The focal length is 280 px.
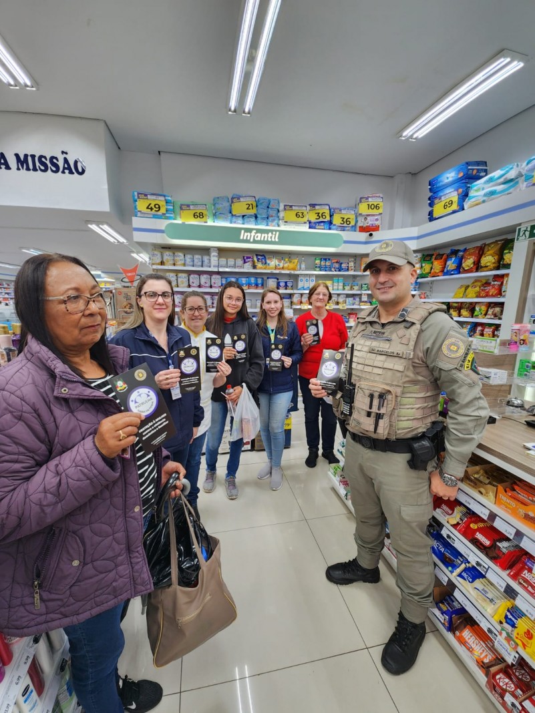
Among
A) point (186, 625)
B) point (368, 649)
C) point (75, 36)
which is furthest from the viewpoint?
point (75, 36)

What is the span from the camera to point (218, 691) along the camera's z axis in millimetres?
1318

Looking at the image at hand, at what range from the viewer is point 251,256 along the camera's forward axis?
4.69 m

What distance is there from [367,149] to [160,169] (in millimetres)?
3515

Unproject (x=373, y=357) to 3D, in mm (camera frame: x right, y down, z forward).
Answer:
(528, 5, 1417)

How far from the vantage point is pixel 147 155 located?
4.88m

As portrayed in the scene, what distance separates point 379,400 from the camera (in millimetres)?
1349

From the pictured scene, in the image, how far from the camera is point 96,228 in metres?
5.16

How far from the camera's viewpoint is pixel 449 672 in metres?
1.38

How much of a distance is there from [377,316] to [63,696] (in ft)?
6.79

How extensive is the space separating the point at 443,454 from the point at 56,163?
582 cm

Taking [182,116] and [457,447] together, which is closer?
[457,447]

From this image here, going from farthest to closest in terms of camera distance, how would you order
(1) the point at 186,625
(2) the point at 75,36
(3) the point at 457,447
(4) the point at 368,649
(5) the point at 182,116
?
(5) the point at 182,116 > (2) the point at 75,36 > (4) the point at 368,649 > (3) the point at 457,447 > (1) the point at 186,625

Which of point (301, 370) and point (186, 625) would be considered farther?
point (301, 370)

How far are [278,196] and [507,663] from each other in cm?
595

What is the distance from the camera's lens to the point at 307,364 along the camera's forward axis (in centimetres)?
292

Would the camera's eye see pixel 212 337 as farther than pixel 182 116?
No

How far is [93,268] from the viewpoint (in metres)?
11.9

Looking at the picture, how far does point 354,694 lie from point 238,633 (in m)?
0.61

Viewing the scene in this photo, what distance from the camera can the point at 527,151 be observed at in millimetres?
3809

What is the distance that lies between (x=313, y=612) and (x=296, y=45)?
4.73m

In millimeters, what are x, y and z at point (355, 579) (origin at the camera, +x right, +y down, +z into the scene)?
(563, 1421, 1808)

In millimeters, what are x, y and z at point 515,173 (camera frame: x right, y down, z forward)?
(2874, -2126, 3285)
